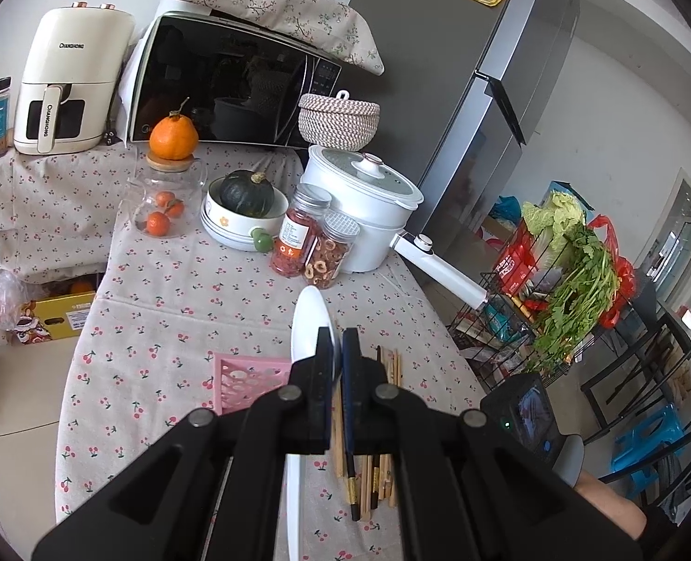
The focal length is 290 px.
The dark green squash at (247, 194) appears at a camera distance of 43cm.
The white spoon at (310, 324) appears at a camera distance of 13cm.
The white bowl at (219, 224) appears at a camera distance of 42cm.
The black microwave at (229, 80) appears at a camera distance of 41cm.
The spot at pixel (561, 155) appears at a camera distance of 193cm.
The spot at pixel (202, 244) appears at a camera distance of 43cm.
